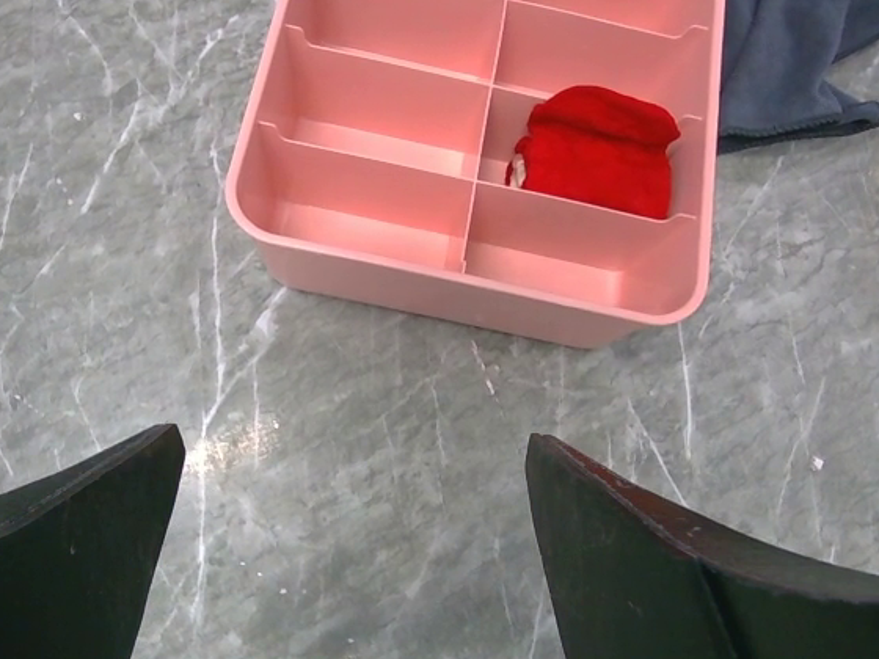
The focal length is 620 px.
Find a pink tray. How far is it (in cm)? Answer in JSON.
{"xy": [396, 96], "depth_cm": 35.2}
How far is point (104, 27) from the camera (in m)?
0.40
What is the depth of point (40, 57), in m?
0.39
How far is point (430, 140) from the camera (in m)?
0.38
